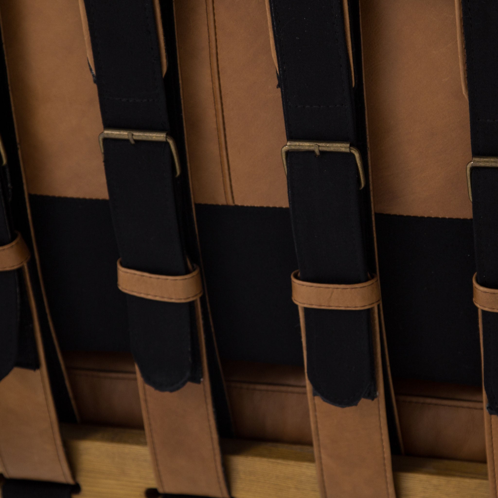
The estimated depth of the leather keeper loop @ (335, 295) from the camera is 22.6 inches.
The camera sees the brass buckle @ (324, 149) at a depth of 21.8 inches.
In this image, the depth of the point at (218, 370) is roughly 25.5 inches.
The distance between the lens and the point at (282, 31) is 21.2 inches.
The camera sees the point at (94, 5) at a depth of 22.2 inches.
